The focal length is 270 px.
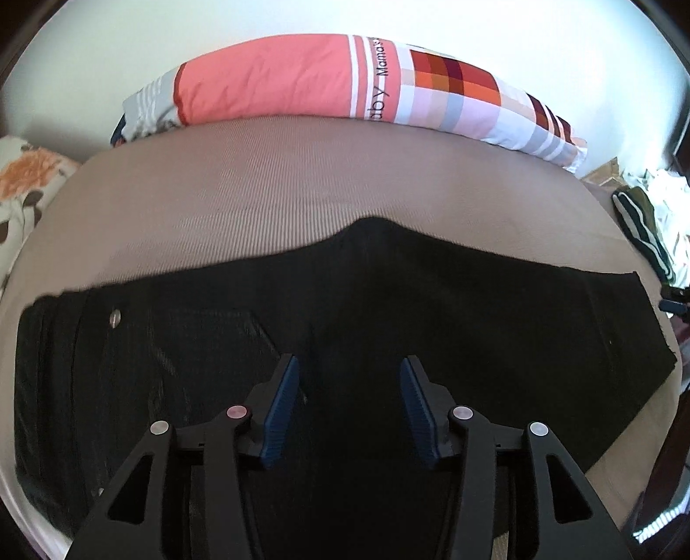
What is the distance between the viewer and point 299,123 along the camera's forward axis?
36.3cm

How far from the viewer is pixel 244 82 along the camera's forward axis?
1.033 ft

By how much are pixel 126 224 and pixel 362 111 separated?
370 mm

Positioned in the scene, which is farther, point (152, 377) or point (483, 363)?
point (483, 363)

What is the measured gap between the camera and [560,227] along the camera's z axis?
297 millimetres

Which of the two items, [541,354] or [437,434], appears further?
[541,354]

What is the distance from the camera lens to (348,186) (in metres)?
0.267

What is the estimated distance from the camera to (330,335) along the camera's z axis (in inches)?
6.14

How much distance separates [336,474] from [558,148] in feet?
2.332

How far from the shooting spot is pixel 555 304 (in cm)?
19.8

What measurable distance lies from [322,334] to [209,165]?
258mm

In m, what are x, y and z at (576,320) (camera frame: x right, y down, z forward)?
(0.226, 0.037, 0.189)

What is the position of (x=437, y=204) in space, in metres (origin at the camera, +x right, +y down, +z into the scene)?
(0.098, -0.081, 0.269)

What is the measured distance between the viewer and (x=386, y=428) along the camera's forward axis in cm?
13.0

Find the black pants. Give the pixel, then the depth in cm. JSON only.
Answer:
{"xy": [434, 300], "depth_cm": 18.4}

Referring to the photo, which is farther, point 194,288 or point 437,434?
point 194,288

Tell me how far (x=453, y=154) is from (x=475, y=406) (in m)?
0.363

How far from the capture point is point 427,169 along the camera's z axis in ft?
1.033
